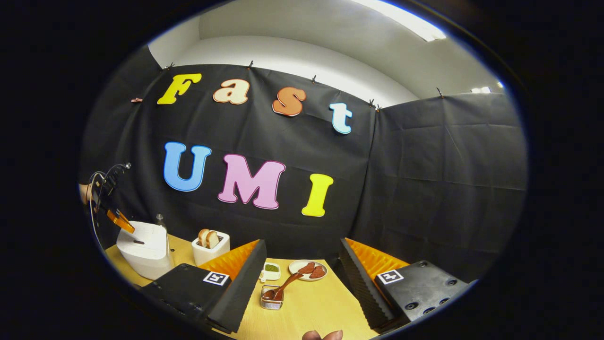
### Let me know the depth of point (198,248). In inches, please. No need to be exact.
16

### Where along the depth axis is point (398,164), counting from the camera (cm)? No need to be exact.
86

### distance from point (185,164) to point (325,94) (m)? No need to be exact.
1.14

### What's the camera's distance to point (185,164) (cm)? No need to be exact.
69

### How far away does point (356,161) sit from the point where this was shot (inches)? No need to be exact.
41

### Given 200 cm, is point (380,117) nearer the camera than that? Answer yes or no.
Yes.

